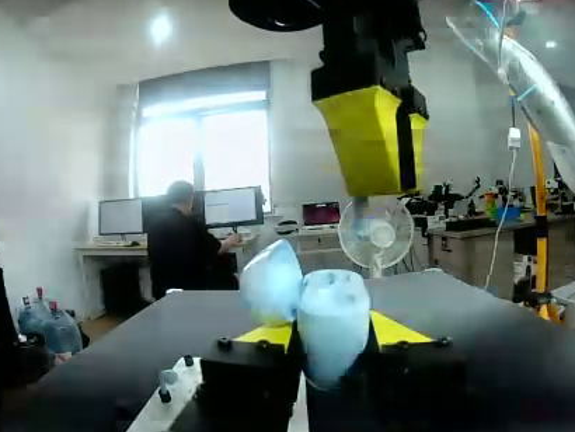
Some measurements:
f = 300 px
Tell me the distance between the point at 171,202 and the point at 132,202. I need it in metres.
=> around 1.08 m
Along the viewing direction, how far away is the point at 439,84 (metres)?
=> around 2.60 m
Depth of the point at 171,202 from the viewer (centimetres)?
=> around 182 cm
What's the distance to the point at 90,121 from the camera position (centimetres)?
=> around 253 cm
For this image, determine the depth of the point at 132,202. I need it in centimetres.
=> around 259 cm
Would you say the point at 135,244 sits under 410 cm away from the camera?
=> yes
